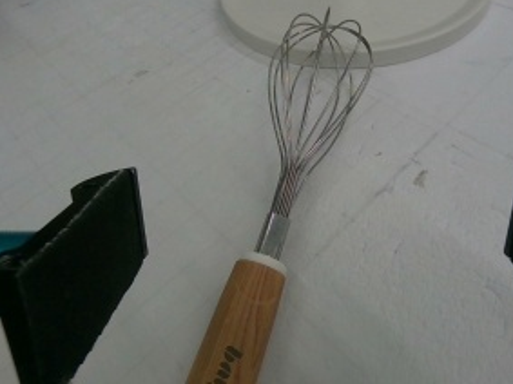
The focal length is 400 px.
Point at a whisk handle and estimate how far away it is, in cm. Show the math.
Pixel: (232, 346)
Edge pixels: (214, 315), (269, 333)
Size in pixels = √((269 − 214)² + (333 − 315)²) = 58 px
Actual size ≈ 2.1 cm
Depth = focal length × actual size ÷ size in pixels = 400 × 2.1 ÷ 58 = 14.5 cm
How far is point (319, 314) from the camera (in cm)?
15.5
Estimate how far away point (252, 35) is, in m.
0.269
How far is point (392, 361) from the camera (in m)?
0.141
